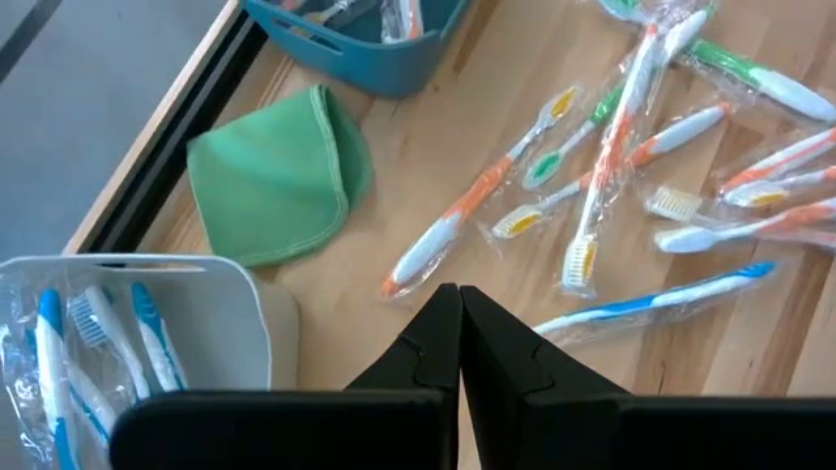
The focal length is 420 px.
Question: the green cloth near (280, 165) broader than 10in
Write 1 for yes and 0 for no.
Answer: 0

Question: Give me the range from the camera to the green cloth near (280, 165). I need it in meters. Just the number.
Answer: 0.269

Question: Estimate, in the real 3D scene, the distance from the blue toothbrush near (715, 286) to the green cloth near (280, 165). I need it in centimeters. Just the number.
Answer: 27.8

